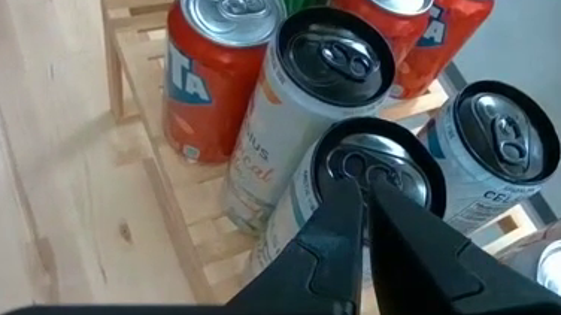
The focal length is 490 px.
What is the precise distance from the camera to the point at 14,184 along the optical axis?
469 mm

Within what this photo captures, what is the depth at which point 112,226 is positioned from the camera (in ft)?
1.551

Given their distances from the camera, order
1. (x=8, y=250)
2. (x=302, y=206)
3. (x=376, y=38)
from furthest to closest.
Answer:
(x=8, y=250)
(x=376, y=38)
(x=302, y=206)

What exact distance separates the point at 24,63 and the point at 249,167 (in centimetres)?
38.5

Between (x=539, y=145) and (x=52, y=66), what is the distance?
493 millimetres

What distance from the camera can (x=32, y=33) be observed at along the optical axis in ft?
1.795

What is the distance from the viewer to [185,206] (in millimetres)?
322

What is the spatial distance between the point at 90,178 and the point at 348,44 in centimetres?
35.6

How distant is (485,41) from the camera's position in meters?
2.000

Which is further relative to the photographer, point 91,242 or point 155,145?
point 91,242

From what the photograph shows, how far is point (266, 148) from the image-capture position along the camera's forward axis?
233 mm

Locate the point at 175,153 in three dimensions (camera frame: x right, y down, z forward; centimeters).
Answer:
(-7.0, -0.4, 33.8)

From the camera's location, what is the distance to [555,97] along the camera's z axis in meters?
1.933

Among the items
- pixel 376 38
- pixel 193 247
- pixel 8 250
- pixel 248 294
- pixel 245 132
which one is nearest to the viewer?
pixel 248 294

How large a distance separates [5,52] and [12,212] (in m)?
0.181

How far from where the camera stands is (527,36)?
2084mm

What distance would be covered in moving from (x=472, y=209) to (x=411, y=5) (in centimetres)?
13.5

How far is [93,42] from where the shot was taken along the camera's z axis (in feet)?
1.841

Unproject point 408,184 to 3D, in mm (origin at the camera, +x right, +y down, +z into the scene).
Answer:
(48, 10, 181)

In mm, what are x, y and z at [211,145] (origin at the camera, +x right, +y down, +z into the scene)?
(-43, -8, 316)

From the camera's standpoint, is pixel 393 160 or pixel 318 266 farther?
pixel 393 160

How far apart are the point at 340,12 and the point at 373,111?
2.03 inches

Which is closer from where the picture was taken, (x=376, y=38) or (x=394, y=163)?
(x=394, y=163)
